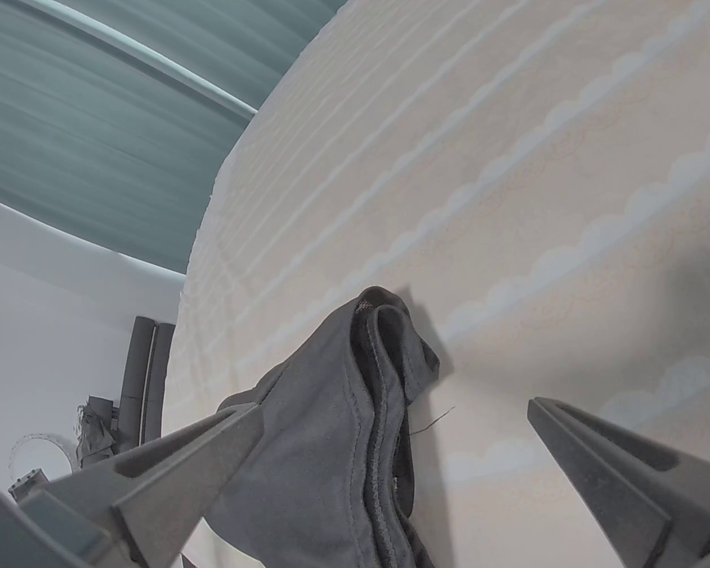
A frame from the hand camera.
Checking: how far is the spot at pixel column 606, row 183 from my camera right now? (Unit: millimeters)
111 millimeters
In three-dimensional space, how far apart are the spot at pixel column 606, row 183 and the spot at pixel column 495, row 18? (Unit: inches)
9.0 inches
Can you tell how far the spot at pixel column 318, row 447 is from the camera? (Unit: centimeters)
19.9 centimeters
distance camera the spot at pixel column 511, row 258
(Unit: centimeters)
14.6 centimeters
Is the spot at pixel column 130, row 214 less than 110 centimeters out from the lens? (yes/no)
no
